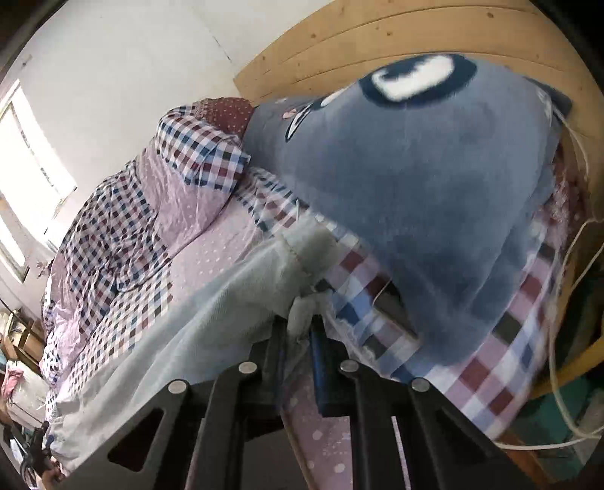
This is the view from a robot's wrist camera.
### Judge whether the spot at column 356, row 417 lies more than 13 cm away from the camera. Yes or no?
No.

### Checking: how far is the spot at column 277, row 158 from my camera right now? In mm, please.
Around 584 mm.

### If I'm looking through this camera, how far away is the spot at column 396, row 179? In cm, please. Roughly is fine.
Around 18 cm.

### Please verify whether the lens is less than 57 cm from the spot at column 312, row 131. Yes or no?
Yes.

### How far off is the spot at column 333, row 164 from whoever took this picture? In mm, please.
Around 257 mm.

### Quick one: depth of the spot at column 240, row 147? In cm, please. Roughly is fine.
Around 61 cm.

